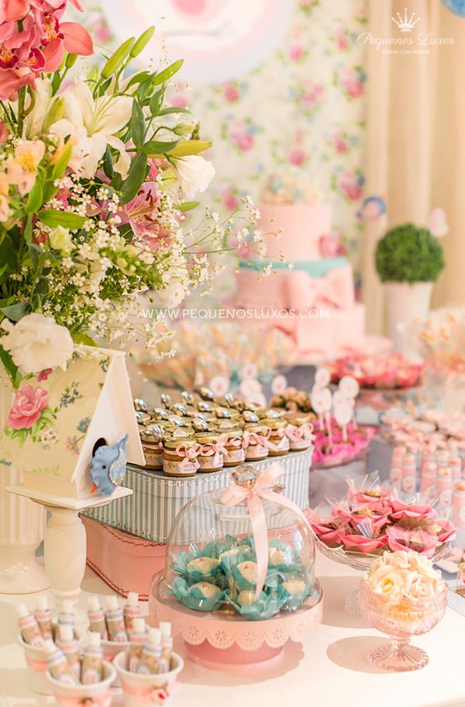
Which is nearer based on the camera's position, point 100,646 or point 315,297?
point 100,646

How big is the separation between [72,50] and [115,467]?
0.59m

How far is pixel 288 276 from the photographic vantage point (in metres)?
3.10

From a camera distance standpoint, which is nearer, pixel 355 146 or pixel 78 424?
pixel 78 424

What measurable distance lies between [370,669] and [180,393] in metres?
1.38

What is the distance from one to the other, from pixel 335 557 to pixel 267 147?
11.3ft

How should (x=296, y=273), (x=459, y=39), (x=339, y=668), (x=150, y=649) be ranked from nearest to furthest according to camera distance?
1. (x=150, y=649)
2. (x=339, y=668)
3. (x=296, y=273)
4. (x=459, y=39)

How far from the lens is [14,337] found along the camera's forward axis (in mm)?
1138

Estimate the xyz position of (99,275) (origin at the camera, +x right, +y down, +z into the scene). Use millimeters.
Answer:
(-183, -106, 1188)

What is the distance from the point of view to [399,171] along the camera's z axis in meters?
4.66

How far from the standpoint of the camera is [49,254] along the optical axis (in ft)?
3.78

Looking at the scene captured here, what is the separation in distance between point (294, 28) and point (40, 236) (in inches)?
145

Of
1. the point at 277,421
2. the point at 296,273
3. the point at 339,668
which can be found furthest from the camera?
the point at 296,273

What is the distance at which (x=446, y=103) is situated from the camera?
4.41 meters

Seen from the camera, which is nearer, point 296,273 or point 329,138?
point 296,273

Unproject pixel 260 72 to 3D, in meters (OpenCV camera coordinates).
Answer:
(0.15, -1.45, 4.47)

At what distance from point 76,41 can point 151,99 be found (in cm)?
13

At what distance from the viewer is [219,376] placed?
252 cm

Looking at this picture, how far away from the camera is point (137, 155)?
1.22 meters

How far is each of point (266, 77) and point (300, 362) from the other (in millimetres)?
2045

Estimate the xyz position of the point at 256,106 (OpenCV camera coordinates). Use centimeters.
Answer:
(13, -128, 450)

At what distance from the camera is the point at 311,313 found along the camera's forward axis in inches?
124

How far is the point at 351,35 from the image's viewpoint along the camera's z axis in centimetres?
462
